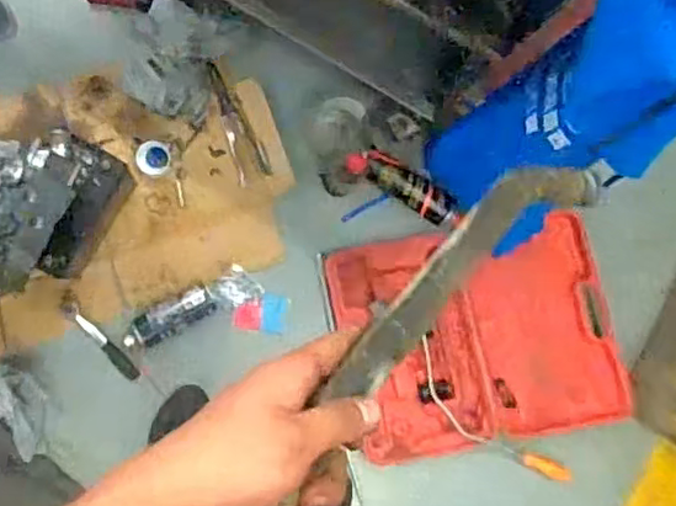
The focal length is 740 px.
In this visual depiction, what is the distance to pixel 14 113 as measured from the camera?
1377 millimetres

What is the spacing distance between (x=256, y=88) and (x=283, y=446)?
114.4cm

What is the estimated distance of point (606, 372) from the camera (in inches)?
59.73

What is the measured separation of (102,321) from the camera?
1.405 metres

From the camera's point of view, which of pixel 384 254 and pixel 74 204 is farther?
pixel 384 254

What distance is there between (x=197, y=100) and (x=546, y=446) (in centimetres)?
92.2

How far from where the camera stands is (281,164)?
145.9cm

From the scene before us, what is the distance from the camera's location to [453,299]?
146.0cm

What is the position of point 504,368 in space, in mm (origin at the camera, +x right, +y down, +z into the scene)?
(294, 208, 1481)

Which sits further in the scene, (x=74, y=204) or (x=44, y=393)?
(x=44, y=393)

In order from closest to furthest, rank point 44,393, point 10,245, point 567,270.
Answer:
point 10,245, point 44,393, point 567,270

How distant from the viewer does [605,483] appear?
1.484m

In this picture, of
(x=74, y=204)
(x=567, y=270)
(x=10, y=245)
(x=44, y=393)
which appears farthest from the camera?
(x=567, y=270)

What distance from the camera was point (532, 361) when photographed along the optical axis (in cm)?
148.0

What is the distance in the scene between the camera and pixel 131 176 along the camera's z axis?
55.59 inches

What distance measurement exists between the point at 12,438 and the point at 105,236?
405mm

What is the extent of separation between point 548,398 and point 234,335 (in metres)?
0.586

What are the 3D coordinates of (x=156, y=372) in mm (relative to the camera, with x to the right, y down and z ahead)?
(-341, 220, 1364)

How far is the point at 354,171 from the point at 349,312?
0.900 feet

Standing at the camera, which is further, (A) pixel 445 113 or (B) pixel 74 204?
(A) pixel 445 113

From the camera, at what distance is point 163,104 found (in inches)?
56.81

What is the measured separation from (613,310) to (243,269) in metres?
0.700

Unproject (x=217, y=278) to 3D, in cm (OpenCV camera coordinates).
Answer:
(-23.7, 4.8, 141.8)
